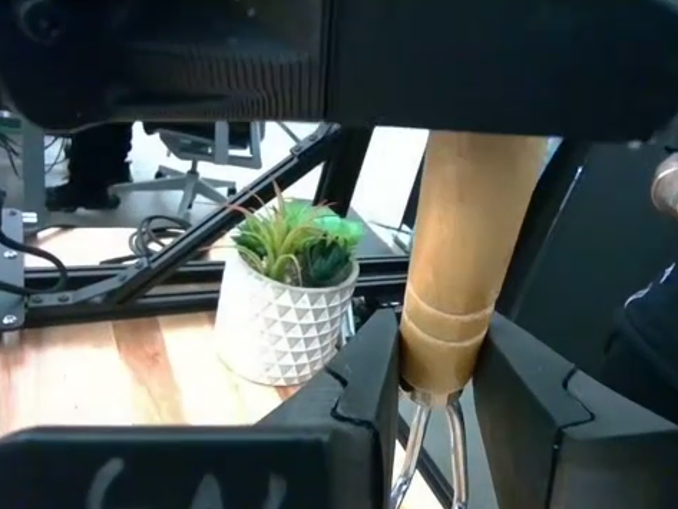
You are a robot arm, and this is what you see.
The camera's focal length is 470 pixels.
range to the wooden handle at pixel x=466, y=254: 0.076 m.
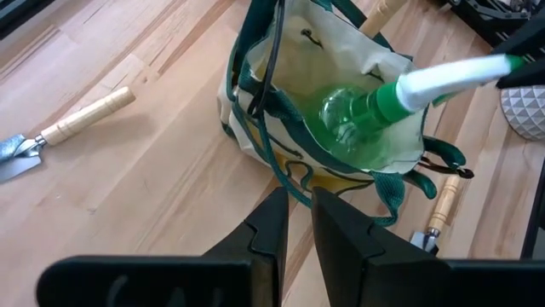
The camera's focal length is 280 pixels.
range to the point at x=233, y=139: 0.332 m.
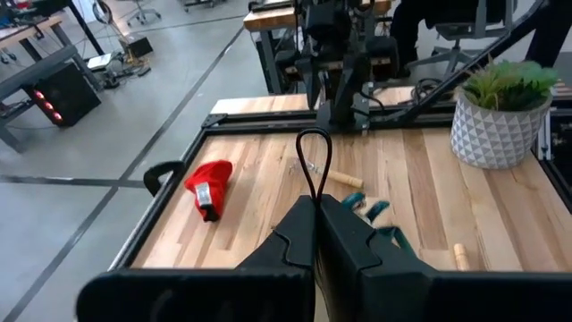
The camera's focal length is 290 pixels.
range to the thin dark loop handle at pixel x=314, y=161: 0.658 m.
